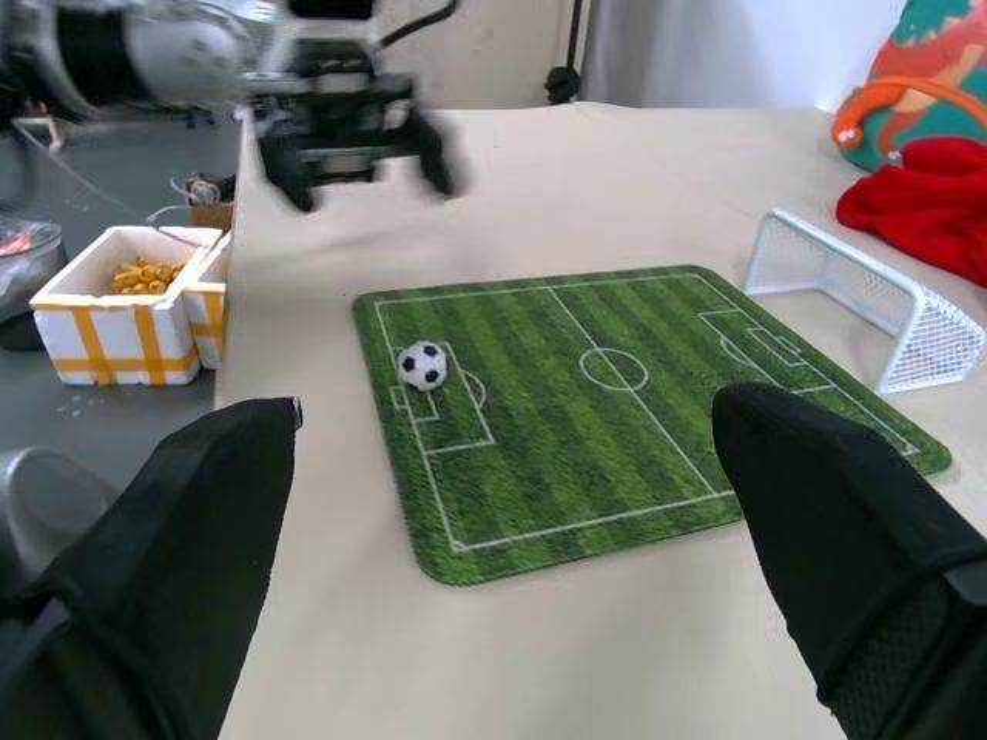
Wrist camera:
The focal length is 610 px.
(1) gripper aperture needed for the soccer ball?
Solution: 0.021 m
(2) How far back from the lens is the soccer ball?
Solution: 0.258 m
